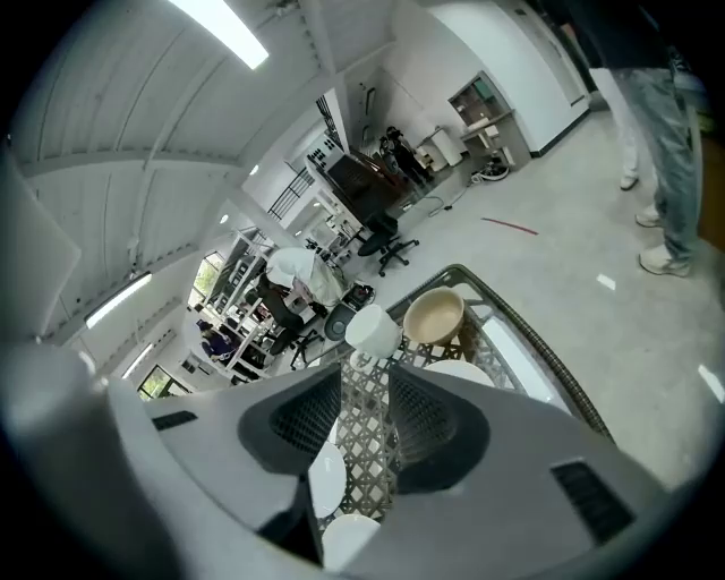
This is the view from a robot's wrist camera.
Query: From where the camera stands, is the surface at x=423, y=220 or the surface at x=274, y=281 closer?
Result: The surface at x=274, y=281
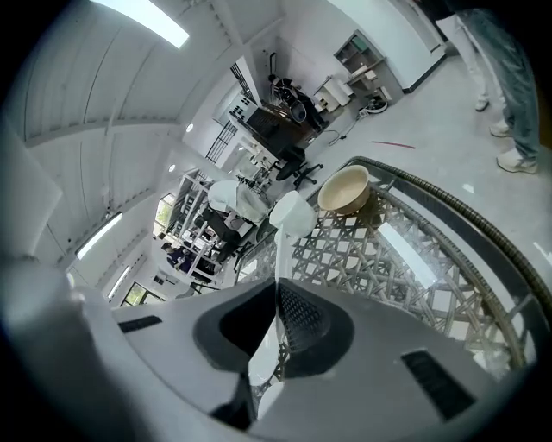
Query: From where the camera stands, is the surface at x=252, y=202 or the surface at x=277, y=195 closer?
Result: The surface at x=252, y=202
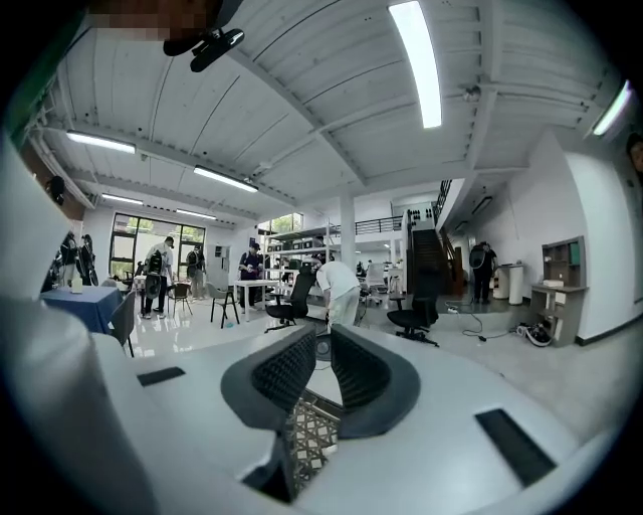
Query: From where the camera stands, is the surface at x=408, y=163 or the surface at x=288, y=175 closer?
Result: The surface at x=408, y=163
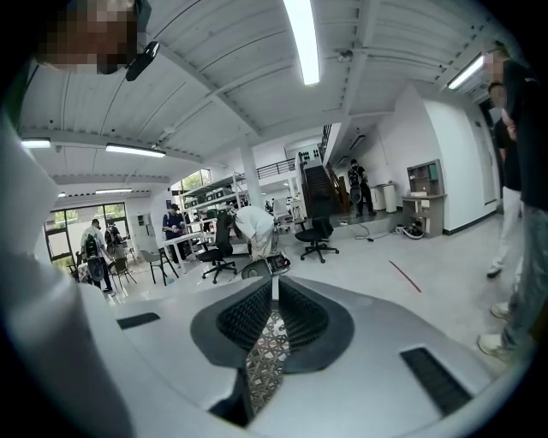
Query: From where the camera stands, is the surface at x=322, y=265 or the surface at x=259, y=142 closer?
Result: The surface at x=322, y=265
